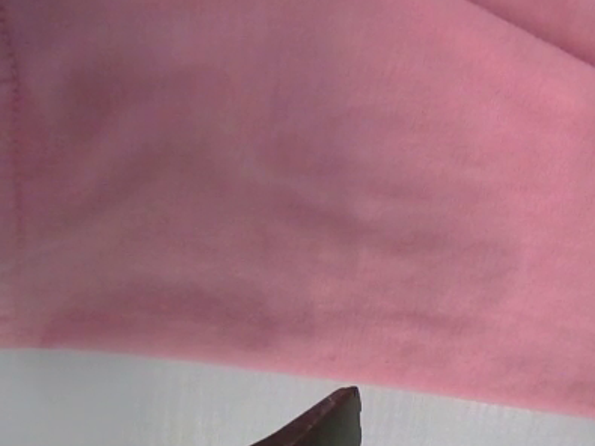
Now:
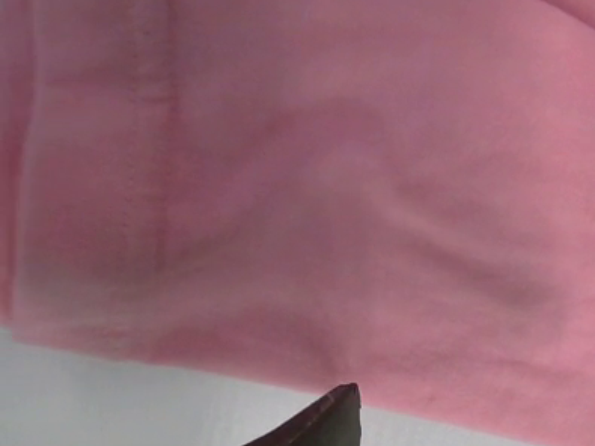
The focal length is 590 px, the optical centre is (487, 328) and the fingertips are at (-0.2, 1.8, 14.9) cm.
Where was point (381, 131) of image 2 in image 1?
[243, 98]
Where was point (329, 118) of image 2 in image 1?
[187, 89]
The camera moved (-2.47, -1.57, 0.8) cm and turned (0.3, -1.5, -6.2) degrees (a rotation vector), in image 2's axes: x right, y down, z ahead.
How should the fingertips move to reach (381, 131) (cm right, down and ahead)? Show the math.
In image 1: (243, 98)
Lens distortion: small
Without the rotation = (243, 98) rotated by (-0.3, 1.5, 6.2) degrees = (287, 80)
Shift in x = 287 - 381 = -94 px
Pixels from centre = 287 - 487 = -200 px
Depth = (focal length * move right - pixels from centre * move ahead) / shift = (590 * (-2.47) - (-200) * 0.8) / (-94) = (-1457.3 - (-160)) / (-94) = -1297.3 / (-94) = 13.8 cm
Right of the camera = (x - centre x) * depth / focal length = (381 - 487) * 13.8 / 590 = -2.5 cm
Down from the camera = (y - centre y) * depth / focal length = (131 - 328) * 13.8 / 590 = -4.6 cm
From the fingertips = (right, down, depth) - fingertips = (-2.5, -4.6, 13.8) - (-0.2, 1.8, 14.9) = (-2.3, -6.4, -1.1) cm
Would closing now pinch that exact spot? no
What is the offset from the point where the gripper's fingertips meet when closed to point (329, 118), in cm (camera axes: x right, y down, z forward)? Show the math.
In image 1: (187, 89)
Lens distortion: small
Without the rotation = (187, 89) rotated by (-0.3, 1.5, 6.2) degrees = (234, 66)
Shift in x = 234 - 329 = -95 px
Pixels from centre = 234 - 487 = -253 px
Depth = (focal length * move right - pixels from centre * move ahead) / shift = (590 * (-2.47) - (-253) * 0.8) / (-95) = (-1457.3 - (-202.4)) / (-95) = -1254.9 / (-95) = 13.2 cm
Right of the camera = (x - centre x) * depth / focal length = (329 - 487) * 13.2 / 590 = -3.5 cm
Down from the camera = (y - centre y) * depth / focal length = (118 - 328) * 13.2 / 590 = -4.7 cm
From the fingertips = (right, down, depth) - fingertips = (-3.5, -4.7, 13.2) - (-0.2, 1.8, 14.9) = (-3.3, -6.5, -1.7) cm
Would closing now pinch that exact spot? no
